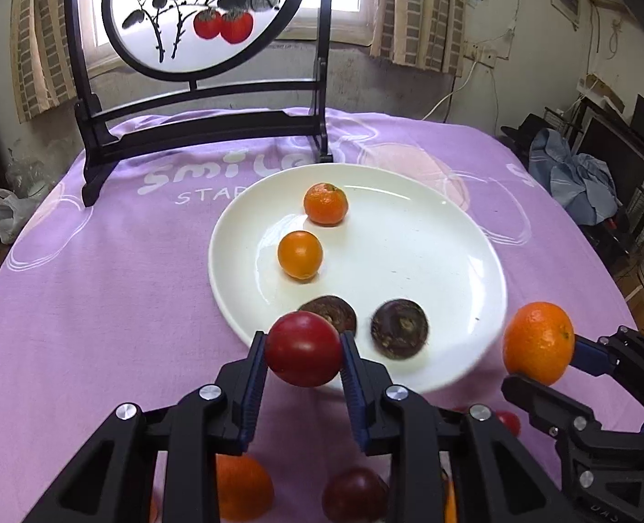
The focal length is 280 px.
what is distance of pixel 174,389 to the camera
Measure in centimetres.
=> 15.8 cm
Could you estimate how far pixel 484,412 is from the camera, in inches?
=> 2.5 in
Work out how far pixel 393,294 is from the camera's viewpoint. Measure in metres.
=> 0.225 m
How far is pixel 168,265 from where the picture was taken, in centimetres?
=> 22.6 cm
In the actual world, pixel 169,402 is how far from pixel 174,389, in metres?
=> 0.010 m
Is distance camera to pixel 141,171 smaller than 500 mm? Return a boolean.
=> true
